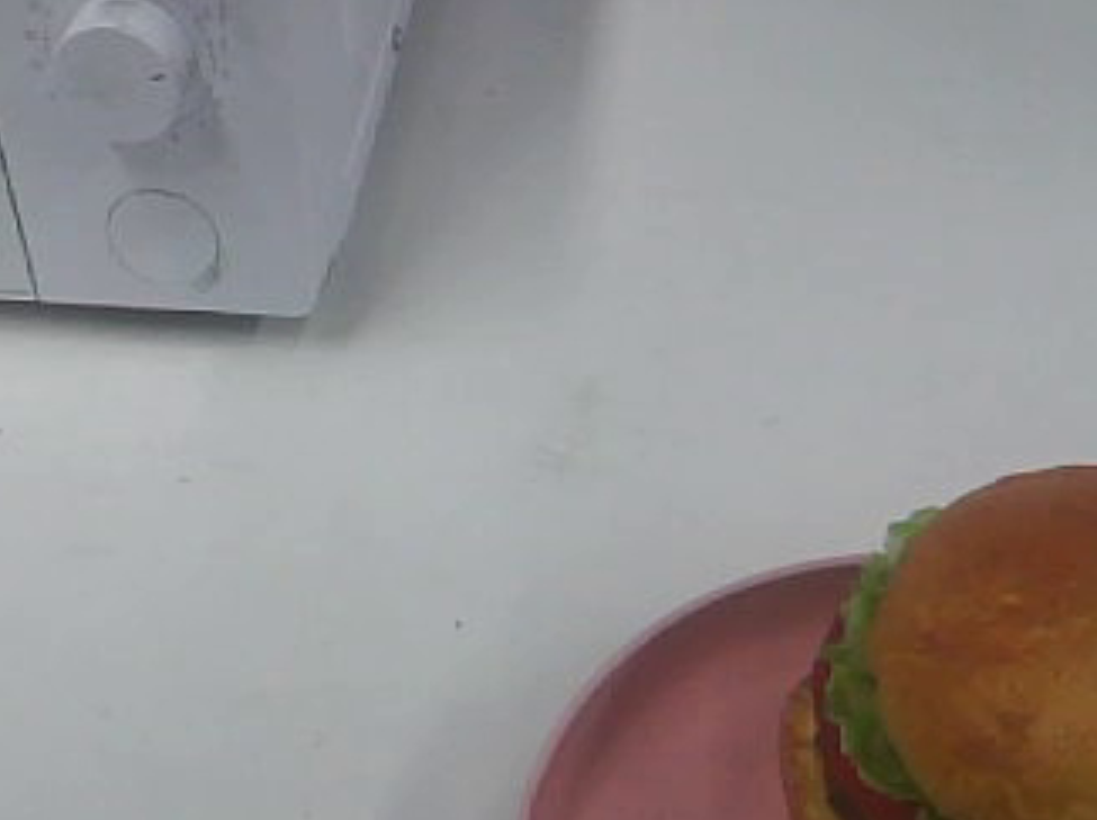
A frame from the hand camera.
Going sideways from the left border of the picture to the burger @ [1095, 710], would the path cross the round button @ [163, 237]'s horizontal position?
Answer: yes
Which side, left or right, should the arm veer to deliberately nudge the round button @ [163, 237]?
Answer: left
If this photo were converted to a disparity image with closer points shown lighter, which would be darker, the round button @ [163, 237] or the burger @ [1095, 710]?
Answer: the round button
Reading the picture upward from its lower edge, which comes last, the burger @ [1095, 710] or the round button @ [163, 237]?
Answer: the round button
